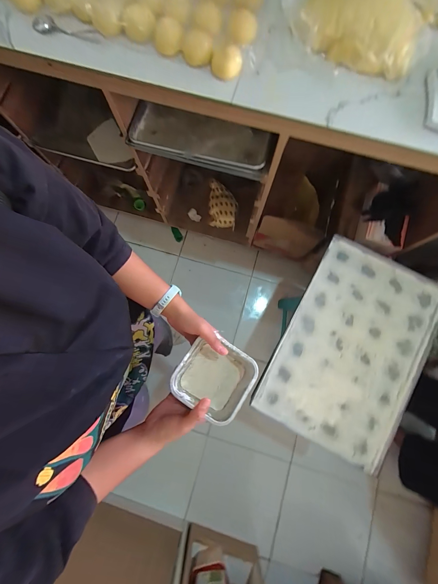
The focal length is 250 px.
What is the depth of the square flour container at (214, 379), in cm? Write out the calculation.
Edges: (234, 345), (189, 408)
Actual span across the view ~ 13.8 cm
Span in the image = sqrt((234 - 189)**2 + (408 - 345)**2) = 77 px
Depth = focal length * actual span / span in the image = 250 * 13.8 / 77 = 44.8 cm
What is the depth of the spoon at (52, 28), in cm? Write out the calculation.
Edges: (32, 25), (98, 33)
Actual span across the view ~ 15.2 cm
Span in the image = sqrt((98 - 32)**2 + (33 - 25)**2) = 66 px
Depth = focal length * actual span / span in the image = 250 * 15.2 / 66 = 57.6 cm
